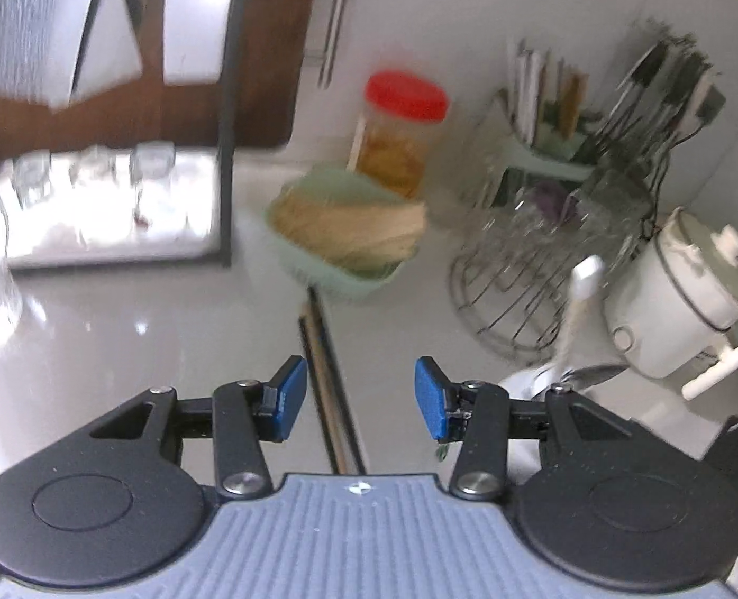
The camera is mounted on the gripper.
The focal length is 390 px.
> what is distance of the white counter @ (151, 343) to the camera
About 0.312 m.
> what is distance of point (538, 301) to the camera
About 0.475 m.
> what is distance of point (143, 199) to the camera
About 0.351 m.
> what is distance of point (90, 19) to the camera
About 0.167 m.
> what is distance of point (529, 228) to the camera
About 0.375 m.
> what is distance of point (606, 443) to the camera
About 0.067 m.
